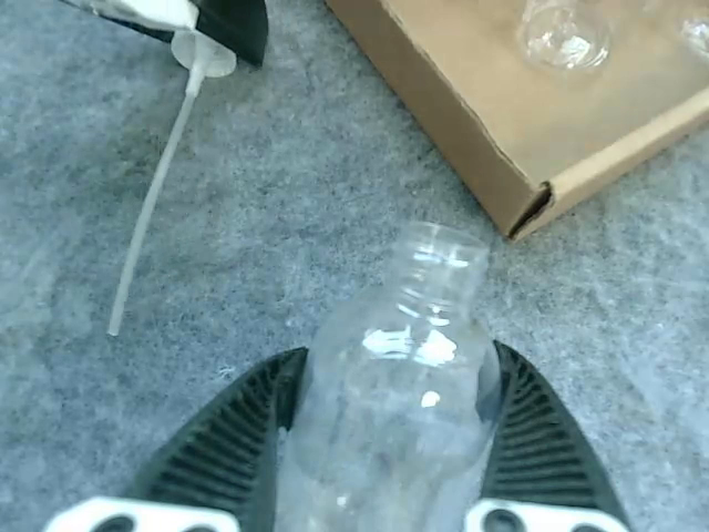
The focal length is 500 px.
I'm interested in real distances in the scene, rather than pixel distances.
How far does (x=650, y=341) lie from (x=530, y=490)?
0.11 meters

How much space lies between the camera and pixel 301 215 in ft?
0.59

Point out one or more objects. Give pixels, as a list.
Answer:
- clear bottle (406, 376)

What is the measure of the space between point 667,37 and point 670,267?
10.1 centimetres

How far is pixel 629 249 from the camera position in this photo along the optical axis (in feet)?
0.58

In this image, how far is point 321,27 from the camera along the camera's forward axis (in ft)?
0.68

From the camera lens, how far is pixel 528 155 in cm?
18.8

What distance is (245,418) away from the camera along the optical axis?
3.81 inches

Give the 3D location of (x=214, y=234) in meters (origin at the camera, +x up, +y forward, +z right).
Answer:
(0.012, 0.179, -0.055)

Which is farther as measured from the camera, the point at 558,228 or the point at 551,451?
the point at 558,228

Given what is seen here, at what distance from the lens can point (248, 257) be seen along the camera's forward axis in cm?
17.7

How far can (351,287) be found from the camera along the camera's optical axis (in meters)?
0.17

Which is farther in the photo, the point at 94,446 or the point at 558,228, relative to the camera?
the point at 558,228

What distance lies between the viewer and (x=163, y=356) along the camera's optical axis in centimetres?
16.7

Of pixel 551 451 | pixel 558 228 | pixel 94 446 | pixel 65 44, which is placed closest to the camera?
pixel 551 451

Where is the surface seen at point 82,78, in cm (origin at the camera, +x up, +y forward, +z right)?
(7.5, 20.0, -11.4)

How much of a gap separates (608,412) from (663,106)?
0.393 feet

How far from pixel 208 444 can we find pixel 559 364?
119 millimetres
